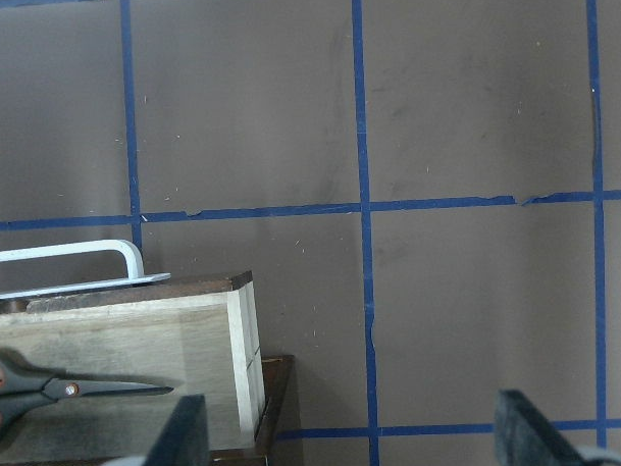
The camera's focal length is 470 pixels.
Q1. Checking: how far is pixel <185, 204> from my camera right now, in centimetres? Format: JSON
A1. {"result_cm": 50}

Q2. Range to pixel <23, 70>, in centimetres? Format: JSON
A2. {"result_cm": 50}

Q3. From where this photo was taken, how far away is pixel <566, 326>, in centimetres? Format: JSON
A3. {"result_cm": 49}

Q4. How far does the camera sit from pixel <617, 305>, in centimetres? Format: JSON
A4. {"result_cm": 49}

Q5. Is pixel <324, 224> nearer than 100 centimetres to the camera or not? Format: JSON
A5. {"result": true}

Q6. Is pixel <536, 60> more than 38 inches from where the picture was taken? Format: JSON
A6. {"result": false}

